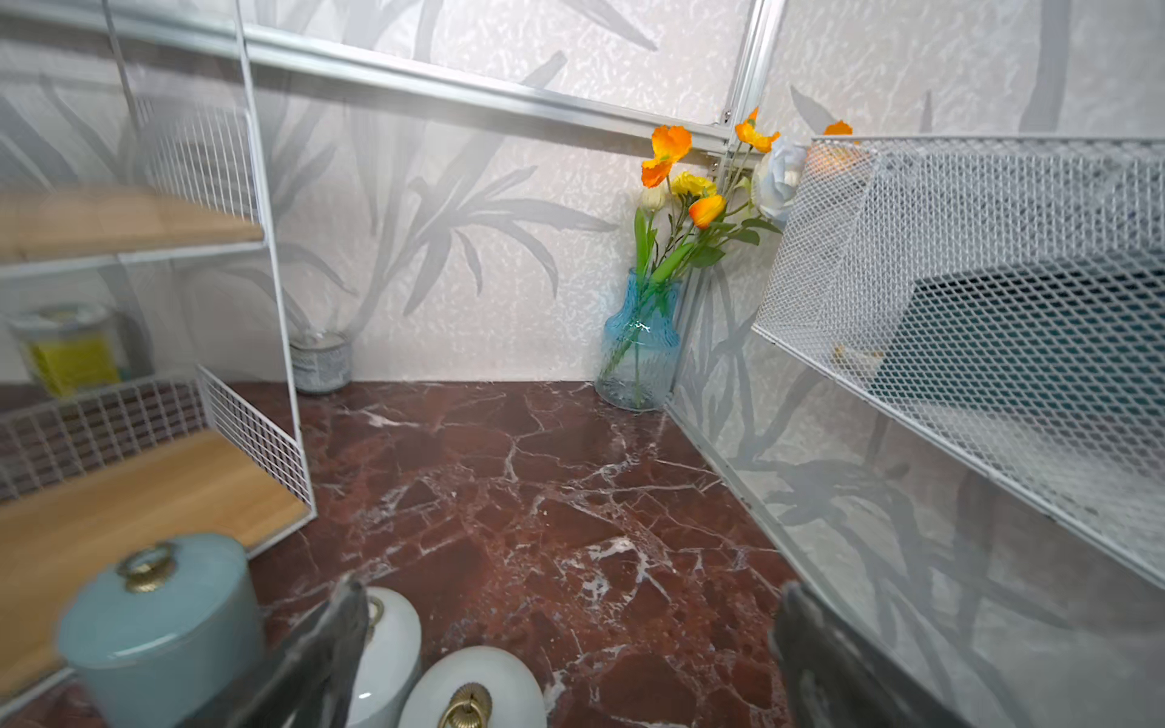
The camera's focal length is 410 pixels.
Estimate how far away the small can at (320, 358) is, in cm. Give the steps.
Real size ~ 8.3 cm
Edge pixels: (320, 332), (320, 394)
Size in the image = 394 - 332 = 62 px
Distance = focal length * real size / size in the image = 410 * 8.3 / 62 = 54.9 cm
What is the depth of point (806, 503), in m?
0.521
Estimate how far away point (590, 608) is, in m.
0.362
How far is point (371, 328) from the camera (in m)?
0.629
